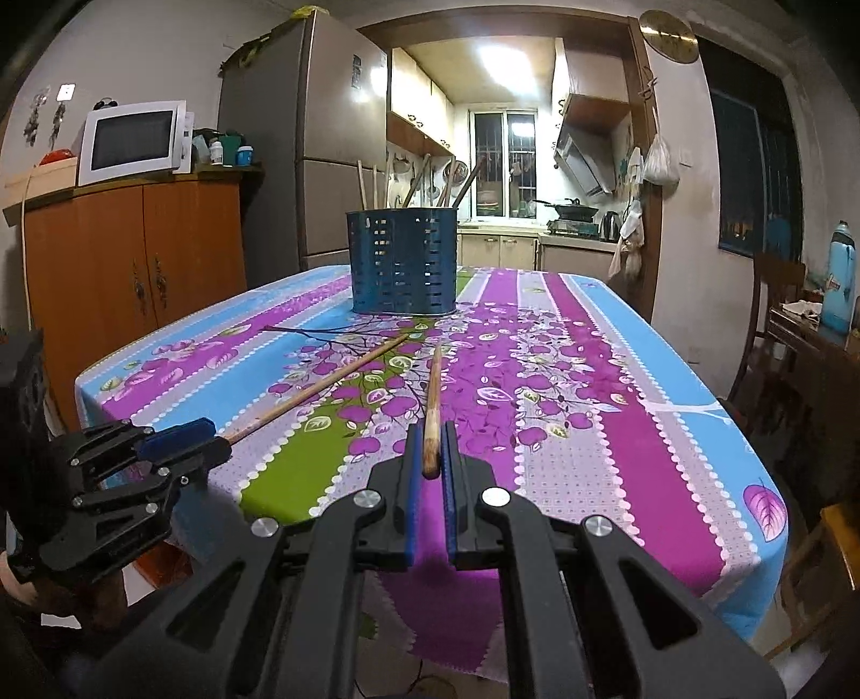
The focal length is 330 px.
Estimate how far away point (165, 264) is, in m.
0.728
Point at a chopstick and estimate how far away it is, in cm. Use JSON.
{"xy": [237, 435], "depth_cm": 18.7}
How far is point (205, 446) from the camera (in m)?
0.153
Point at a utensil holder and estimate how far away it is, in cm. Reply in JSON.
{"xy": [401, 251], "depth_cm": 39.6}
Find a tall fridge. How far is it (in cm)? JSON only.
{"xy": [306, 100], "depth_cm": 81.7}
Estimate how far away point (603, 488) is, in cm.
14.8
